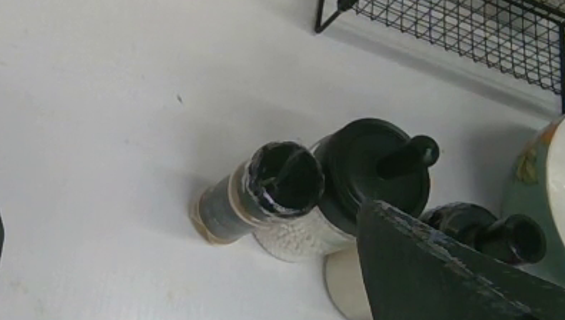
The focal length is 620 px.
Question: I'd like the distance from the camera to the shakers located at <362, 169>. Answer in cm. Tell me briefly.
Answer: Roughly 32.8 cm from the viewpoint.

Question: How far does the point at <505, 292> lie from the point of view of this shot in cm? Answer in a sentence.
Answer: It's roughly 9.5 cm from the lens.

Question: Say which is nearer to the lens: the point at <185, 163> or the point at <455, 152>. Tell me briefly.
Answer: Going with the point at <185, 163>.

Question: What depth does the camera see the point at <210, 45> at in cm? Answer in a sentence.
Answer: That's 44.7 cm.

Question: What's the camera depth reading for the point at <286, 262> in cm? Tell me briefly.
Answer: About 42.0 cm.

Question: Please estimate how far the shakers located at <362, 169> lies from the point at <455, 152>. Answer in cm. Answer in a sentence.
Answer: I'd say 20.6 cm.

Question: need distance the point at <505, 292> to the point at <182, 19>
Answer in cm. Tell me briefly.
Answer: Straight line: 38.4 cm.

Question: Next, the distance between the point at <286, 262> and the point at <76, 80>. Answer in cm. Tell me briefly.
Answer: Just about 18.4 cm.

